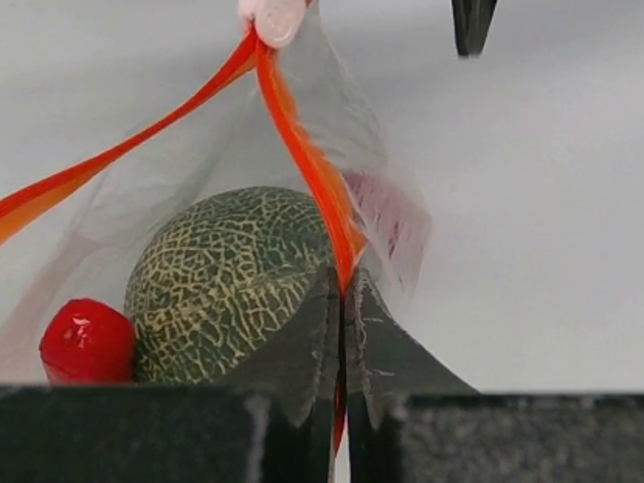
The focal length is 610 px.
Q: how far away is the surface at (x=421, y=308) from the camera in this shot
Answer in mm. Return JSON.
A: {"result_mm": 379}
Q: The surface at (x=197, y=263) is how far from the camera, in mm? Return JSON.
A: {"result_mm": 254}
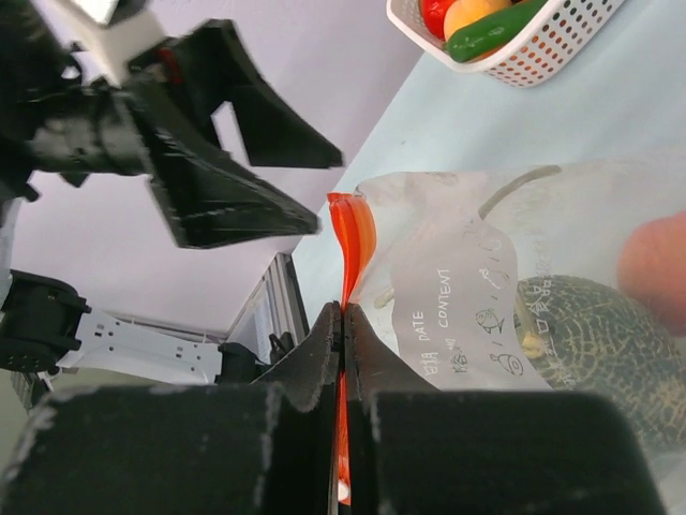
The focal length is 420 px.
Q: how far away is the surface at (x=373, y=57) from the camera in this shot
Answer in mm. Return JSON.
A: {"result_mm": 686}
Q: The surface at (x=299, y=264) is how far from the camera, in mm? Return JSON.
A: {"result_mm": 819}
